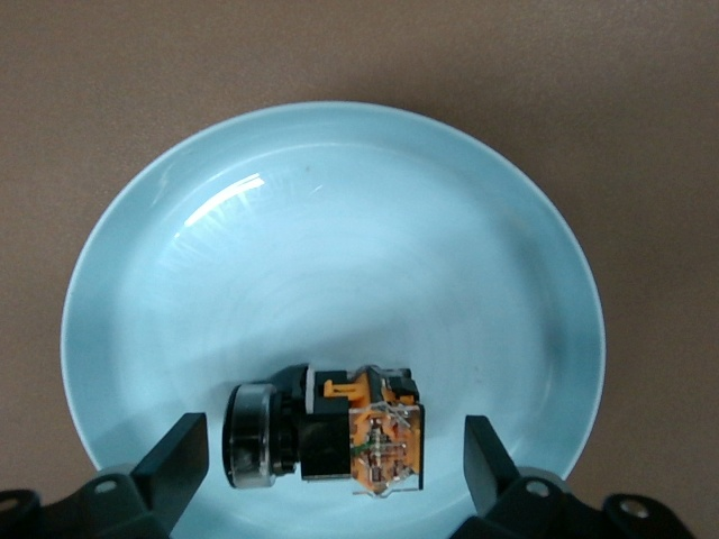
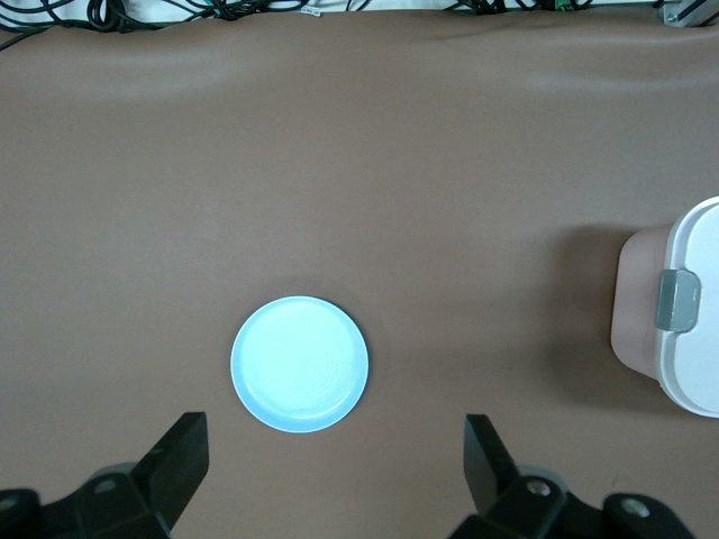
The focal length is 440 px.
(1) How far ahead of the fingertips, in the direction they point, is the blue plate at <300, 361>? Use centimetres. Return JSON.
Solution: {"value_cm": 43.1}
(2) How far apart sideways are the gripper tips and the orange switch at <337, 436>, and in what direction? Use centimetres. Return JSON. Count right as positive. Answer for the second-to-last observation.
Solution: {"right_cm": 0.2}
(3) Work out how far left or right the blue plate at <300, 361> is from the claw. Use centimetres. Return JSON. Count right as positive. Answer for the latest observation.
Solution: {"right_cm": -7.7}
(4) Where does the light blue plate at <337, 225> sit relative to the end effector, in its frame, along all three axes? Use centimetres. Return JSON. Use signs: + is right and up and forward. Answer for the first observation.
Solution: {"right_cm": 0.1, "up_cm": 8.0, "forward_cm": -0.5}
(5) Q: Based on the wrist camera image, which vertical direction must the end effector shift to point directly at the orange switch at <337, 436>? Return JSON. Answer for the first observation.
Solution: {"value": "up"}
